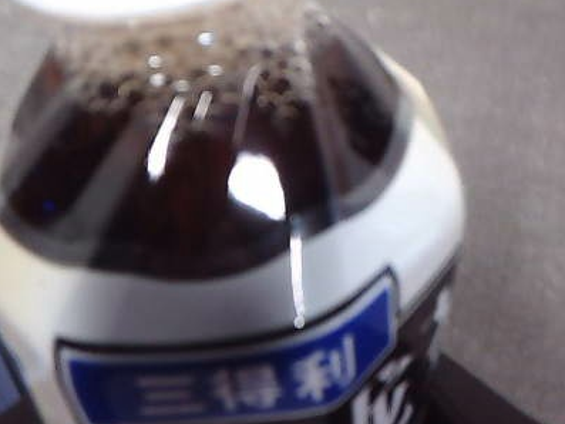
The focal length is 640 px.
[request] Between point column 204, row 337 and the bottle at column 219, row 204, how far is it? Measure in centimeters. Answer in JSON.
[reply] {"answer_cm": 1.4}
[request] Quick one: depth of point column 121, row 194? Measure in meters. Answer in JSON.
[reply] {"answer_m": 0.070}
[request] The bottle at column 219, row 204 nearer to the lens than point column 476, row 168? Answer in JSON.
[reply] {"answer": true}
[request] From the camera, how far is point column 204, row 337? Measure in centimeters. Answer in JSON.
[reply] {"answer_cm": 6.7}
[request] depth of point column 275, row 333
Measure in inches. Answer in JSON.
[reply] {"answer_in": 2.6}
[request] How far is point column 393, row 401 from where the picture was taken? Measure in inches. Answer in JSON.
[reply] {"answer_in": 3.1}
